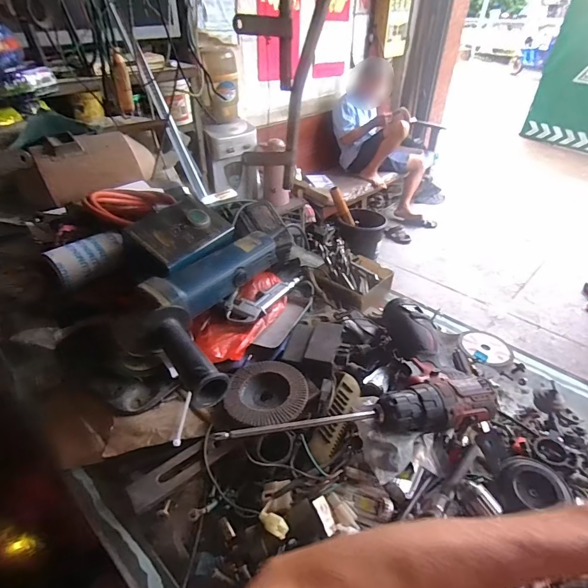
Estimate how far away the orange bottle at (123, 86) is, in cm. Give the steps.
Opposite edges: (115, 50), (127, 115)
True size ≈ 16.2 cm
Apparent size = √((127 - 115)² + (115 - 50)²) = 66 px
Focal length ≈ 380 px
Distance from the camera = focal length · true size / apparent size = 380 · 16.2 / 66 = 93.3 cm
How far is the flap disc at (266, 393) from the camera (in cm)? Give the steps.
Opposite edges: (223, 396), (308, 396)
True size ≈ 10.1 cm
Apparent size = 308 - 223 = 85 px
Distance from the camera = focal length · true size / apparent size = 380 · 10.1 / 85 = 45.2 cm
